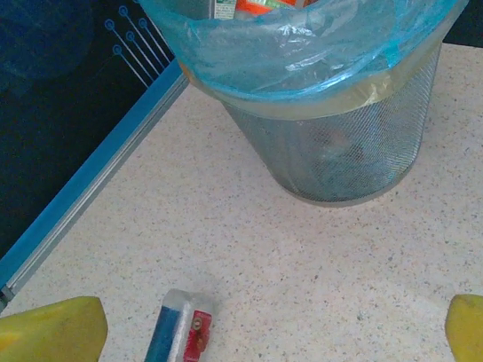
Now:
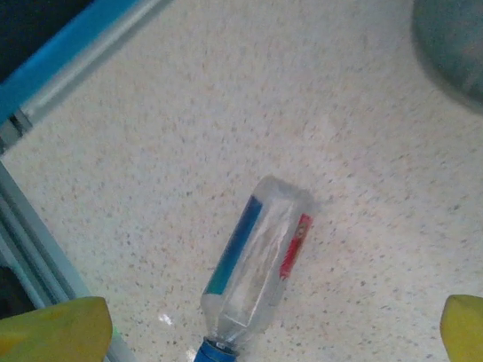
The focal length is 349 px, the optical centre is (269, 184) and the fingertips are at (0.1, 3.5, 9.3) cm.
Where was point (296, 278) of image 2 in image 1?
out of view
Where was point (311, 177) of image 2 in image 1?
[214, 282]
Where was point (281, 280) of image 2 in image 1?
out of view
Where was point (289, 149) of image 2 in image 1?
[196, 265]
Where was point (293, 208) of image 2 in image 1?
[187, 307]
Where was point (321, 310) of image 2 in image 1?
out of view
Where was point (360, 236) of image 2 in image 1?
[253, 318]
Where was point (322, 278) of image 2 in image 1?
[230, 359]
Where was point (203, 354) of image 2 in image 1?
out of view
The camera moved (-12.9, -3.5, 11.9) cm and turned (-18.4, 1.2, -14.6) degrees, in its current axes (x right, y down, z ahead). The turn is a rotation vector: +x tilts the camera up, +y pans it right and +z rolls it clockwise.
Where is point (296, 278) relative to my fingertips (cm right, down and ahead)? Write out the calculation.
Match in image 1: out of view, so can't triangulate
Depth ≈ 30.6 cm
Right of the camera = (x - centre x) × depth / focal length = (296 - 269) × 30.6 / 349 = 2.4 cm
Down from the camera = (y - centre y) × depth / focal length = (278 - 184) × 30.6 / 349 = 8.2 cm
From the fingertips = (right, down, depth) - fingertips = (2.4, 8.2, 30.6) - (0.1, 3.5, 9.3) = (2.3, 4.7, 21.3) cm
If I closed now, would that point be between the fingertips? no
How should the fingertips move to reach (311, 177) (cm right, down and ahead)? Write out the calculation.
Match in image 1: (214, 282)
Lens distortion: small
With the camera's turn undone = (214, 282) rotated by (18.4, -1.2, 14.6) degrees = (200, 151)
Shift in x = 200 - 311 = -111 px
Pixels from centre = 200 - 269 = -69 px
Depth = (focal length × move right - pixels from centre × move ahead) / shift = (349 × (-12.9) - (-69) × 11.9) / (-111) = (-4502.1 - (-821.1)) / (-111) = -3681 / (-111) = 33.2 cm
Right of the camera = (x - centre x) × depth / focal length = (311 - 269) × 33.2 / 349 = 4.0 cm
Down from the camera = (y - centre y) × depth / focal length = (177 - 184) × 33.2 / 349 = -0.7 cm
From the fingertips = (right, down, depth) - fingertips = (4.0, -0.7, 33.2) - (0.1, 3.5, 9.3) = (3.9, -4.2, 23.9) cm
If I closed now, would that point be between the fingertips? no
